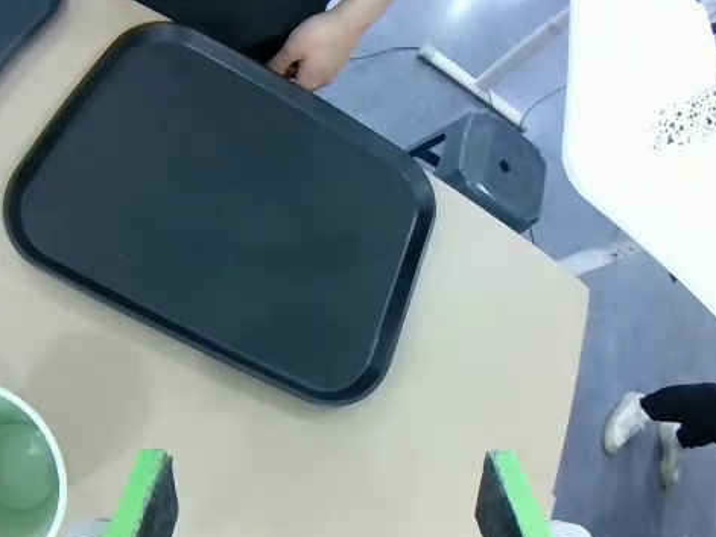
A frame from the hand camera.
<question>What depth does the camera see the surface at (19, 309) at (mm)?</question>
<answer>350mm</answer>
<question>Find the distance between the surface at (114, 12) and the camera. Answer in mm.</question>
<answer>450mm</answer>
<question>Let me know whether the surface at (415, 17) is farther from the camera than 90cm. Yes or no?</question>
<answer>yes</answer>
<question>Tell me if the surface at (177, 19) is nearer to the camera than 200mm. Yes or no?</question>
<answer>no</answer>
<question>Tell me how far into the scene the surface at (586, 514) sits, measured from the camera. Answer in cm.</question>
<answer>161cm</answer>
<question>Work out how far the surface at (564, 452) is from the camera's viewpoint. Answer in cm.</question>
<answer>163cm</answer>
